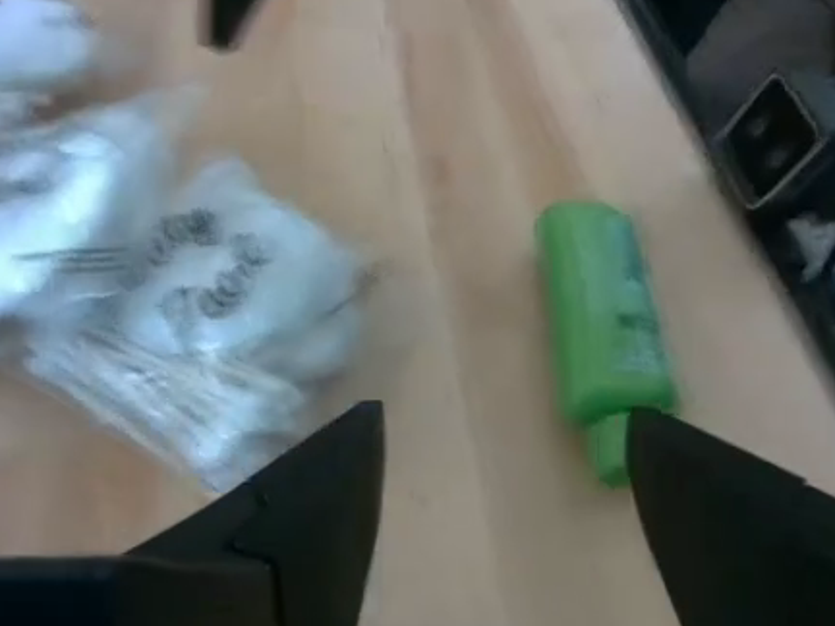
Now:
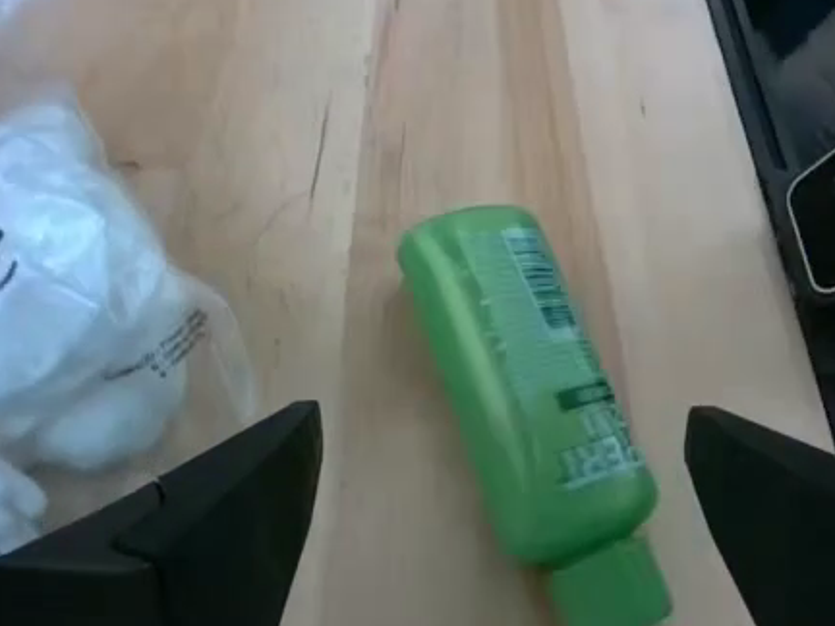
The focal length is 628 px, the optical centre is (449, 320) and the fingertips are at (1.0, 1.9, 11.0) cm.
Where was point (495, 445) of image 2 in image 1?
[575, 350]
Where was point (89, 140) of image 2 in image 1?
[256, 177]
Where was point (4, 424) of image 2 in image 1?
[269, 353]
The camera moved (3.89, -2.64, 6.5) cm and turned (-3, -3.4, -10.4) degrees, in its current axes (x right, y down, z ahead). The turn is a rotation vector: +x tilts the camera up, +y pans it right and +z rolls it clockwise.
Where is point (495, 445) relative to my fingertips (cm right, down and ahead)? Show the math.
In image 1: (575, 350)
Lens distortion: small
With the camera's turn undone = (575, 350) rotated by (3, 3.4, 10.4) degrees = (609, 343)
Shift in x = 609 - 495 = 114 px
Pixels from centre = 609 - 449 = 160 px
Depth = (focal length * move right - pixels from centre * move ahead) / shift = (628 * 3.89 - 160 * 6.5) / 114 = (2442.92 - 1040) / 114 = 1402.92 / 114 = 12.3 cm
Right of the camera = (x - centre x) * depth / focal length = (495 - 449) * 12.3 / 628 = 0.9 cm
Down from the camera = (y - centre y) * depth / focal length = (445 - 320) * 12.3 / 628 = 2.4 cm
Offset = (right, down, depth) - fingertips = (0.9, 2.4, 12.3) - (1.0, 1.9, 11.0) = (-0.1, 0.5, 1.3) cm
Would the fingertips close on that exact spot? maybe
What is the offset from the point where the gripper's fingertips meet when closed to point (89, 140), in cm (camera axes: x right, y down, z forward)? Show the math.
In image 1: (256, 177)
Lens distortion: small
With the camera's turn undone = (256, 177) rotated by (3, 3.4, 10.4) degrees = (325, 115)
Shift in x = 325 - 89 = 236 px
Pixels from centre = 325 - 449 = -124 px
Depth = (focal length * move right - pixels from centre * move ahead) / shift = (628 * 3.89 - (-124) * 6.5) / 236 = (2442.92 - (-806)) / 236 = 3248.92 / 236 = 13.8 cm
Right of the camera = (x - centre x) * depth / focal length = (89 - 449) * 13.8 / 628 = -7.9 cm
Down from the camera = (y - centre y) * depth / focal length = (140 - 320) * 13.8 / 628 = -4.0 cm
Offset = (right, down, depth) - fingertips = (-7.9, -4.0, 13.8) - (1.0, 1.9, 11.0) = (-8.9, -5.9, 2.8) cm
Would the fingertips close on that exact spot? no
